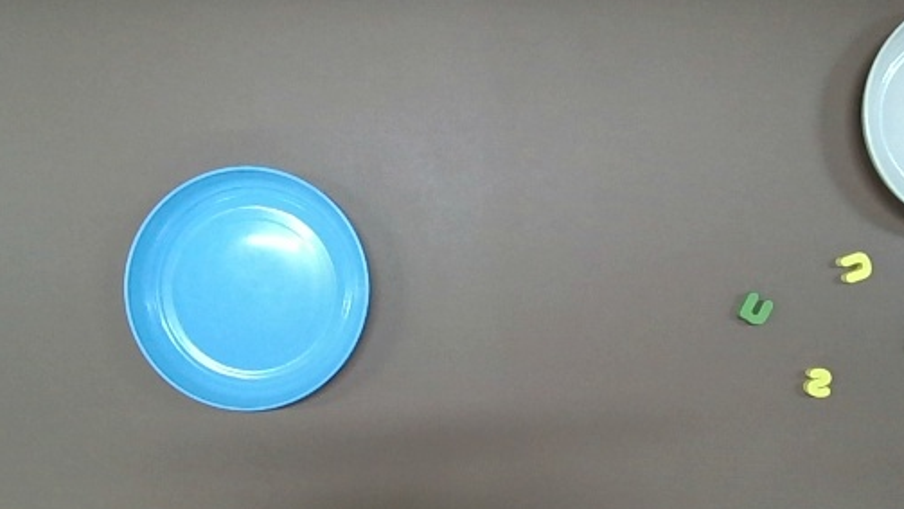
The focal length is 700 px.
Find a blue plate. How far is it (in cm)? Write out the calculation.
Position in the image: (245, 274)
Edges: (124, 288), (369, 288)
Size in pixels = 369 - 124 = 245 px
True size ≈ 19.7 cm
Distance = focal length × true size / size in pixels = 700 × 19.7 / 245 = 56.3 cm
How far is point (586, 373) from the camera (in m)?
0.590
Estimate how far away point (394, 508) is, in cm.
58.9
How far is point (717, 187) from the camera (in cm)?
58.9
